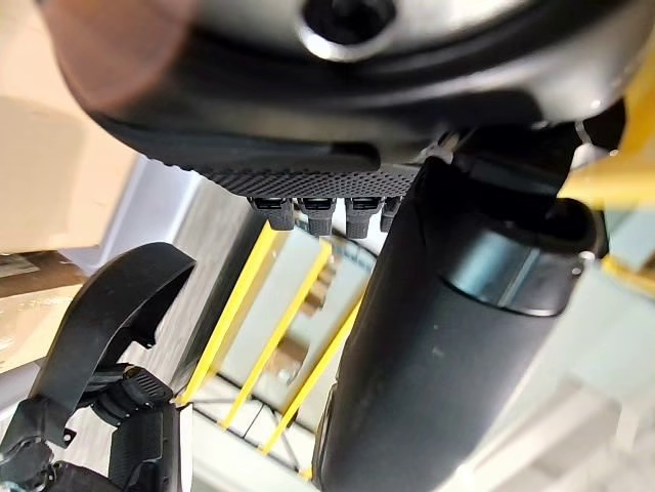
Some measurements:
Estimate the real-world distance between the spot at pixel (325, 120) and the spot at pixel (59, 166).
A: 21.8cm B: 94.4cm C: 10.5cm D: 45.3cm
D
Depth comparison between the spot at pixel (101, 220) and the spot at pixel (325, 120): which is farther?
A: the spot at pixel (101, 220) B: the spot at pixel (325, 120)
A
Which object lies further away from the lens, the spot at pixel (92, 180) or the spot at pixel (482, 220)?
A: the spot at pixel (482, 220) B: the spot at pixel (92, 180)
B
